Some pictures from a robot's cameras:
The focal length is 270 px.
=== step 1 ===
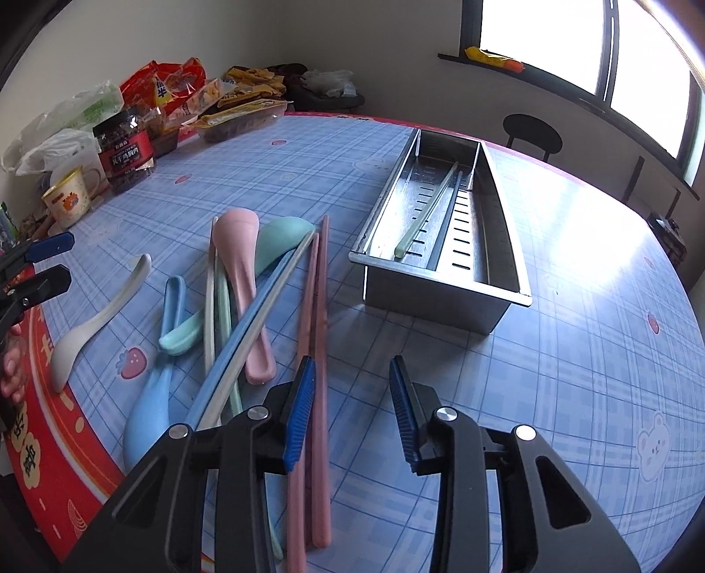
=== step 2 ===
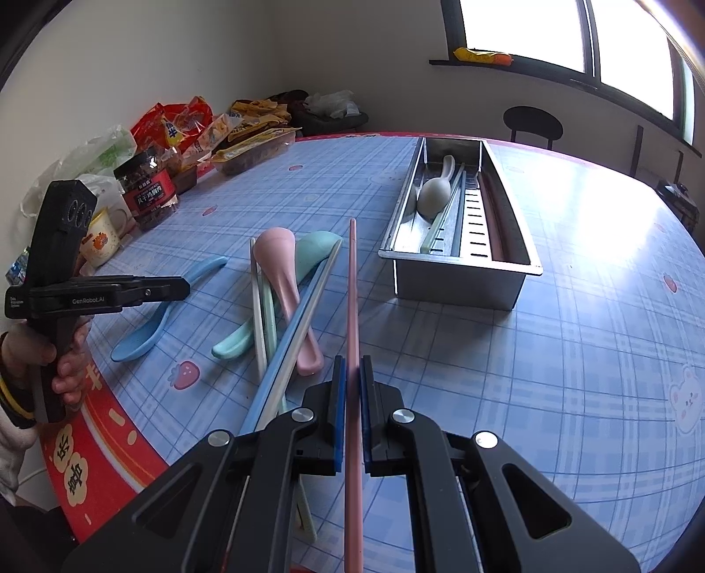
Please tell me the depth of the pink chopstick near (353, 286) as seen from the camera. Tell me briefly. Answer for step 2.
The depth is 169 millimeters.

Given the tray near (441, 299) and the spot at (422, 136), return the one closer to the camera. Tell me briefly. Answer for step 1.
The tray near (441, 299) sits closer.

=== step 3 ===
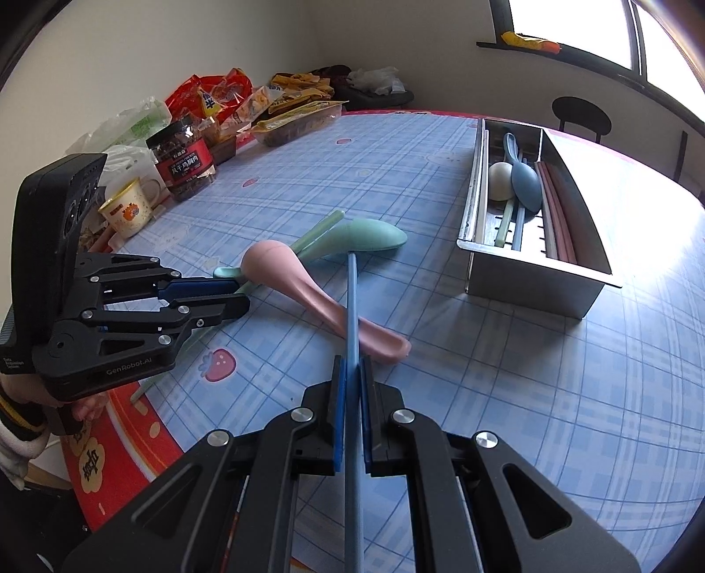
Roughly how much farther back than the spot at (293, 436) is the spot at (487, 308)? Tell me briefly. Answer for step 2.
Estimated 92 millimeters.

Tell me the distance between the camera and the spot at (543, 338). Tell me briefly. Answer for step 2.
Close to 138 millimeters.

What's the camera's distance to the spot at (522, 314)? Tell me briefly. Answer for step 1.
About 159 millimeters from the camera.

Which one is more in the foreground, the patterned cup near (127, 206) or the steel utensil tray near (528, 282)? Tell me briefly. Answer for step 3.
The steel utensil tray is closer to the camera.

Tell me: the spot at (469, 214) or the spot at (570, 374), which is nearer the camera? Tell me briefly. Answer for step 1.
Looks like the spot at (570, 374).

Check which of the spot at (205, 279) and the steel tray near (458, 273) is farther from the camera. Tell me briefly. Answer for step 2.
My answer is the spot at (205, 279).

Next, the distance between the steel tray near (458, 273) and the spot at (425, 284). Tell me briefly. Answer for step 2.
They're about 23 millimeters apart.

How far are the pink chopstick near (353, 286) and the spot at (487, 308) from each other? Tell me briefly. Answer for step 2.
Best guess: 90 millimeters.

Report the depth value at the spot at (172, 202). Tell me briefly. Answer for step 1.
Looks like 265 millimeters.

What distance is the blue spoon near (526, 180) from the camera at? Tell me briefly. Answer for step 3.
The blue spoon near (526, 180) sits about 186 millimeters away.

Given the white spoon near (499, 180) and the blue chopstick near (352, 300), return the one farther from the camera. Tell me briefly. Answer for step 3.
It's the white spoon.

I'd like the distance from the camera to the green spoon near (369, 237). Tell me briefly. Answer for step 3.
Roughly 180 millimeters from the viewpoint.

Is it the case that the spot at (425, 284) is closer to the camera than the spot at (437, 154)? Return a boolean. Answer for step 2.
true

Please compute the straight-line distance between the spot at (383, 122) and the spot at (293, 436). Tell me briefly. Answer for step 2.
I'd say 1353 millimeters.

